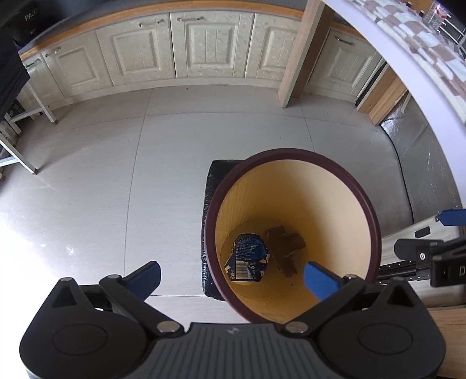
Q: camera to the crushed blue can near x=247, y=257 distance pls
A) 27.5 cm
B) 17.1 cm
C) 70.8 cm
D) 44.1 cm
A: D
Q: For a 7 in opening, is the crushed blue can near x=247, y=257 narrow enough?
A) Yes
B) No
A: A
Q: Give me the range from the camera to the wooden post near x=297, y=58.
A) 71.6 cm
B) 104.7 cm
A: A
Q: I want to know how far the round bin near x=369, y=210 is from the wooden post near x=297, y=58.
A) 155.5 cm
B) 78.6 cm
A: B
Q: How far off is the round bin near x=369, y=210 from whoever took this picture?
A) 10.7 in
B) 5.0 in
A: A
